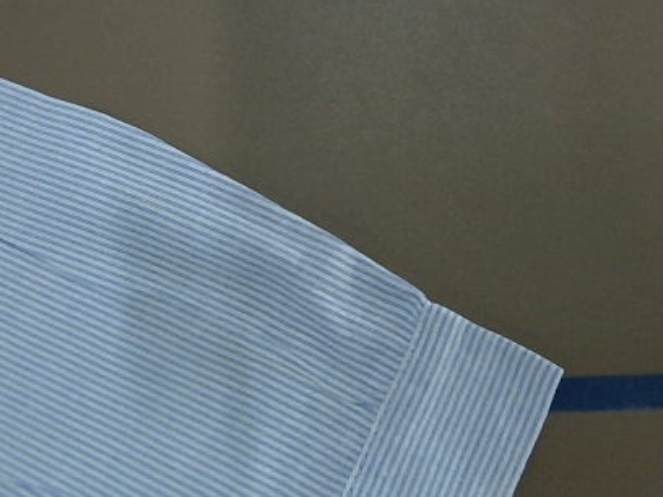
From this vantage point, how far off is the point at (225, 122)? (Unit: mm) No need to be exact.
Approximately 242 millimetres.
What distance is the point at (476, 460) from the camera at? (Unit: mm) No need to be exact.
Somewhere near 216 millimetres.
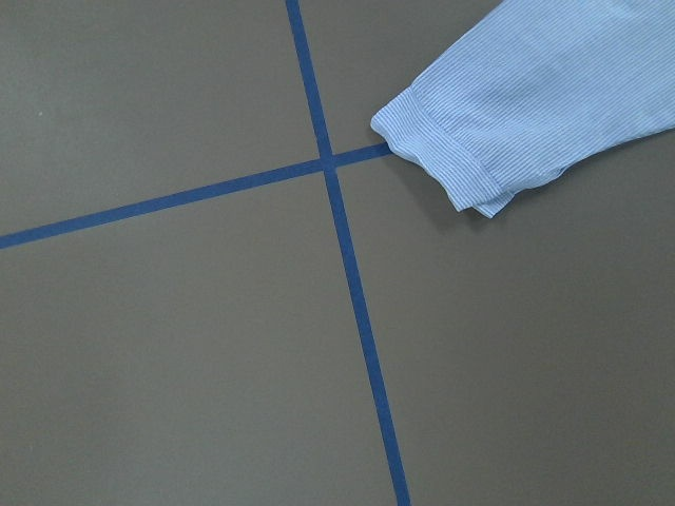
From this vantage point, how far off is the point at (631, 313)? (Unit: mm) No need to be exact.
Approximately 356 millimetres.
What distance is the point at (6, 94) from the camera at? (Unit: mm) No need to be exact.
Somewhere near 402 millimetres.
